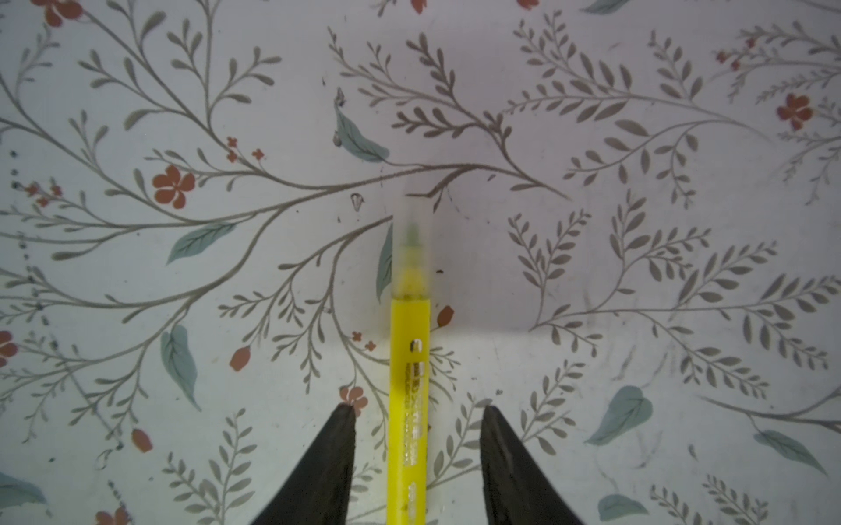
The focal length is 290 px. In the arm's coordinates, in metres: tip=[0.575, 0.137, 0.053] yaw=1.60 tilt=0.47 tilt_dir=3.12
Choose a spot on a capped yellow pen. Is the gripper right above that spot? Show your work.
Capped yellow pen: at (408, 386)
Going straight down, the gripper lands at: (413, 399)
Offset right in the image ≈ -0.002 m
Offset up in the image ≈ 0.004 m
Image right, in the arm's axes = (cos(yaw), sin(yaw)) = (cos(1.60), sin(1.60)) = (-0.029, 1.000)
Image up, in the arm's axes = (-sin(yaw), cos(yaw)) = (-1.000, -0.029)
Move = offset right × image right + offset up × image up = -0.002 × (-0.029, 1.000) + 0.004 × (-1.000, -0.029) = (-0.004, -0.002) m
New position = tip + move = (0.575, 0.137) + (-0.004, -0.002) = (0.571, 0.135) m
Length of the move = √((-0.004)² + (-0.002)²) = 0.004 m
Lined up (within 0.02 m)? 0.004 < 0.02, so yes
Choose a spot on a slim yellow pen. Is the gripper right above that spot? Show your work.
Slim yellow pen: at (409, 355)
Going straight down, the gripper lands at: (413, 399)
Offset right in the image ≈ -0.002 m
Offset up in the image ≈ 0.015 m
Image right, in the arm's axes = (cos(yaw), sin(yaw)) = (cos(1.60), sin(1.60)) = (-0.029, 1.000)
Image up, in the arm's axes = (-sin(yaw), cos(yaw)) = (-1.000, -0.029)
Move = offset right × image right + offset up × image up = -0.002 × (-0.029, 1.000) + 0.015 × (-1.000, -0.029) = (-0.015, -0.002) m
New position = tip + move = (0.575, 0.137) + (-0.015, -0.002) = (0.560, 0.135) m
Length of the move = √((-0.015)² + (-0.002)²) = 0.015 m
Lined up (within 0.02 m)? 0.015 < 0.02, so yes
